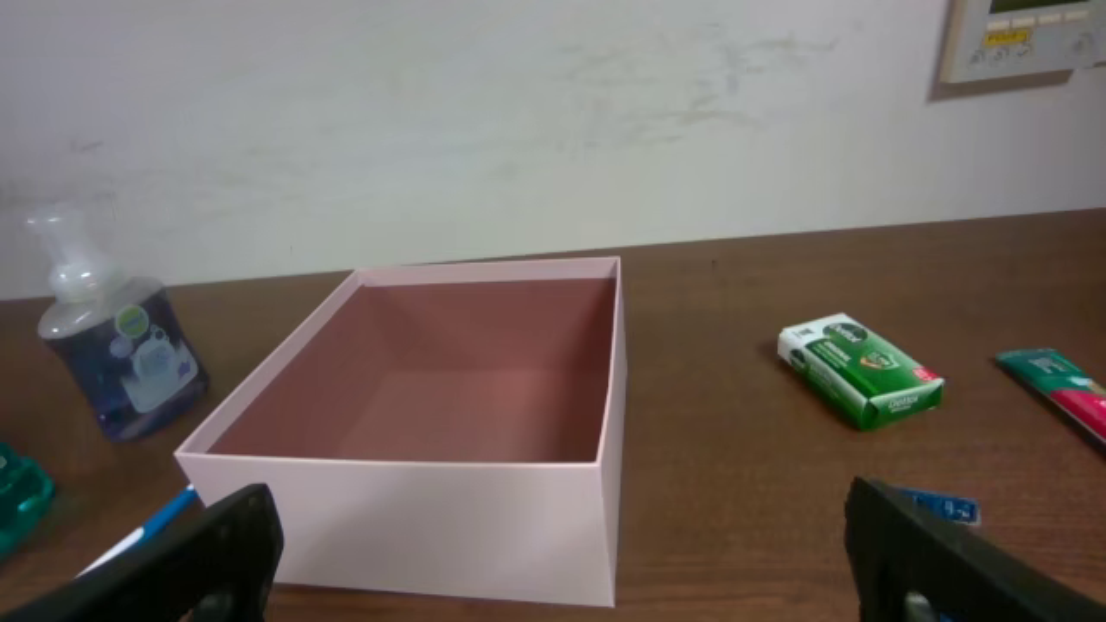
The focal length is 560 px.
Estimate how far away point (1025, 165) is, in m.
0.559
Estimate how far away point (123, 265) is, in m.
0.691
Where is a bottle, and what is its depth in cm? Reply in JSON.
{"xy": [109, 327], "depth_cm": 39.2}
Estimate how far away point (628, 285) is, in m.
0.547
